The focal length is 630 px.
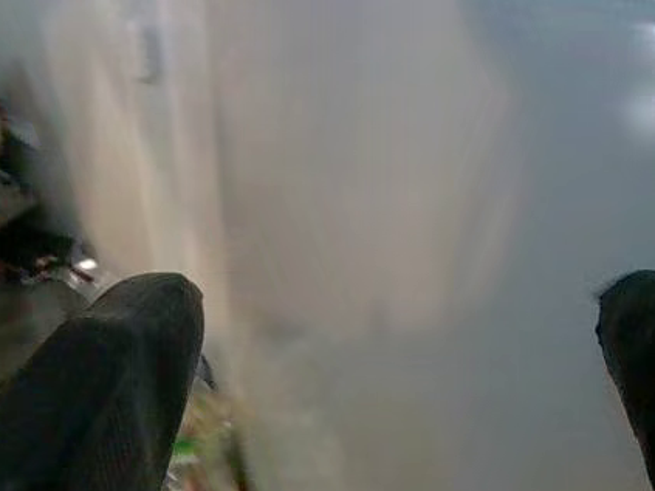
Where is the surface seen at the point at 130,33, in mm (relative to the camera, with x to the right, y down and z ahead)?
(-123, -133, 403)

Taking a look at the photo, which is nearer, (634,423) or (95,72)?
(634,423)

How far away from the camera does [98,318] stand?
2.96 inches

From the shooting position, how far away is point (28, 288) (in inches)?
22.82

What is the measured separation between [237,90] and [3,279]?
0.34 meters

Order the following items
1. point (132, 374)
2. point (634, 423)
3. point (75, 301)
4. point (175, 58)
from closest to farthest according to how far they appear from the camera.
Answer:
point (132, 374), point (634, 423), point (175, 58), point (75, 301)

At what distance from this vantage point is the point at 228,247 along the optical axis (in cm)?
41.2

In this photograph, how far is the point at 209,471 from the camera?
397mm

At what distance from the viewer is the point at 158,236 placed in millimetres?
474

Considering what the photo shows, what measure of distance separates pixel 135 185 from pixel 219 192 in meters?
0.13

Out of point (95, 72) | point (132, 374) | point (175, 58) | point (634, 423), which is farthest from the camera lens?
point (95, 72)

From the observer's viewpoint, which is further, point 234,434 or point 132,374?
point 234,434

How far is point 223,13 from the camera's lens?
0.34 m

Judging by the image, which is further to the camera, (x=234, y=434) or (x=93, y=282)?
(x=93, y=282)

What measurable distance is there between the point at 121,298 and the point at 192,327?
14mm

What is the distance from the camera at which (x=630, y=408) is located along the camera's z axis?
0.300 ft

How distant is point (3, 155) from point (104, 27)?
0.22 meters

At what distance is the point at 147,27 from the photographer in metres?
0.39

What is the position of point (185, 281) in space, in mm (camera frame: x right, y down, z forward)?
(-22, 6, 99)

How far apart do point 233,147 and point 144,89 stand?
0.09 meters

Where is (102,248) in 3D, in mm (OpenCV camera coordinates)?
(-199, 3, 566)

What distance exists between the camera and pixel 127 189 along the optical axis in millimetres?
510

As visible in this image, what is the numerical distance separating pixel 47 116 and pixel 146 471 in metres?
0.53
